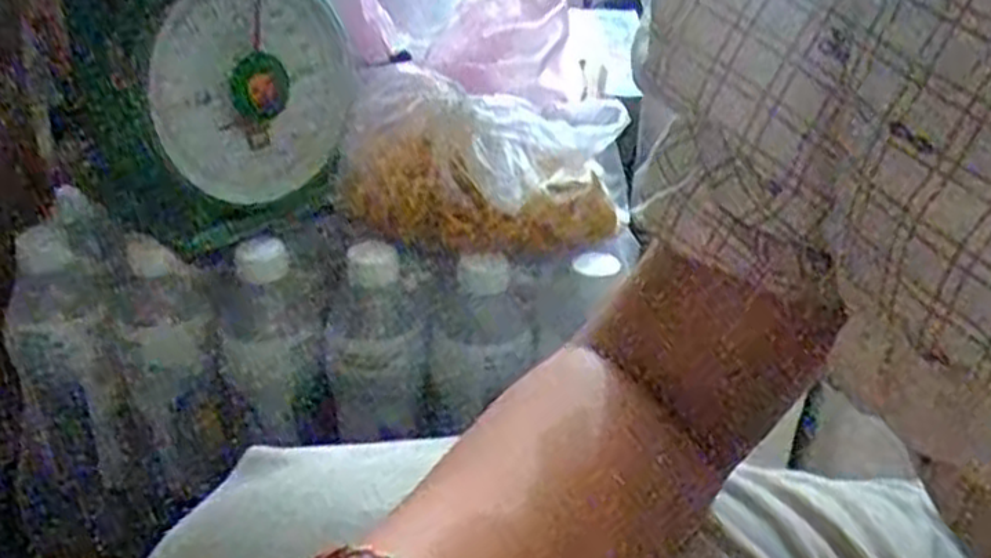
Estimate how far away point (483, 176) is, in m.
0.533
